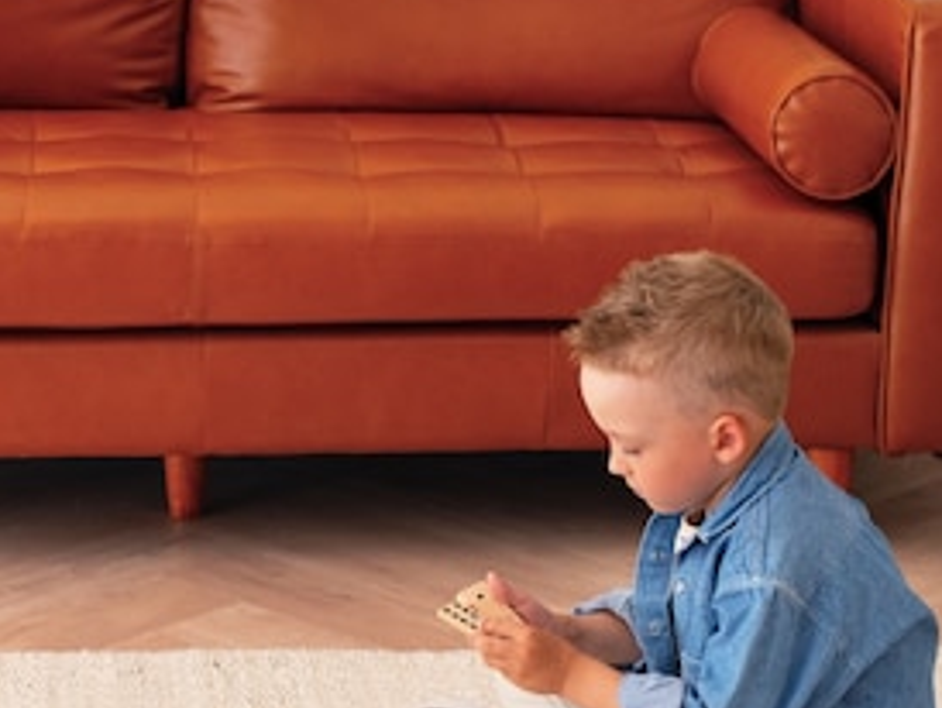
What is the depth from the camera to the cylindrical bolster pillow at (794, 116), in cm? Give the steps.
Edges: (710, 24), (882, 181)
True size across the view ~ 27.3 cm
Apparent size = sqrt((882 - 710)**2 + (181 - 24)**2) = 233 px
Focal length ~ 2940 px
Depth = focal length * true size / apparent size = 2940 * 27.3 / 233 = 344.5 cm
